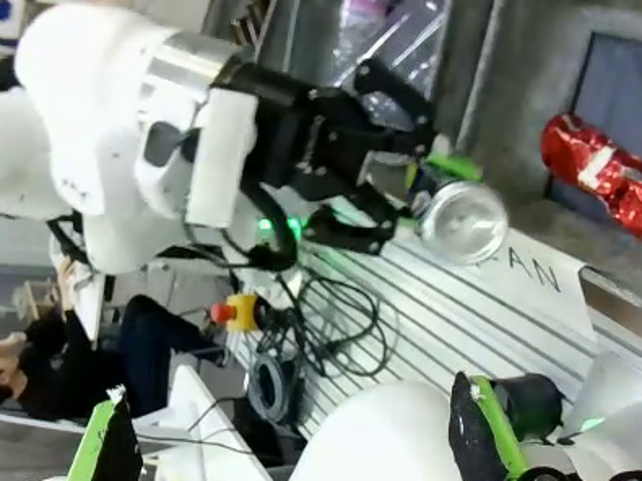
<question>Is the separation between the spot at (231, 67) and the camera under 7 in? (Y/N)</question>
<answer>N</answer>
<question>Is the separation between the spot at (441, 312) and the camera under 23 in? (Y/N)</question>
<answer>N</answer>
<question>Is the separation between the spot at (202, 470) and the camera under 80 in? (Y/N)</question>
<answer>Y</answer>
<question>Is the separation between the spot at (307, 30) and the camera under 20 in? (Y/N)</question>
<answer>N</answer>
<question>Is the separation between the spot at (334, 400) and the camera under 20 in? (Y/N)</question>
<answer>N</answer>
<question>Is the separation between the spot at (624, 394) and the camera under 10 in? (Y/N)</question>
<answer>N</answer>
